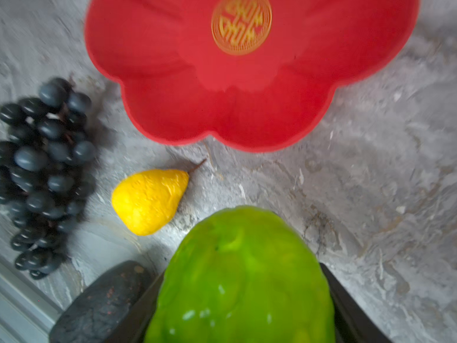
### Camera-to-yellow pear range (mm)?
154 millimetres

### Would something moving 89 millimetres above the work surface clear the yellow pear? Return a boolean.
True

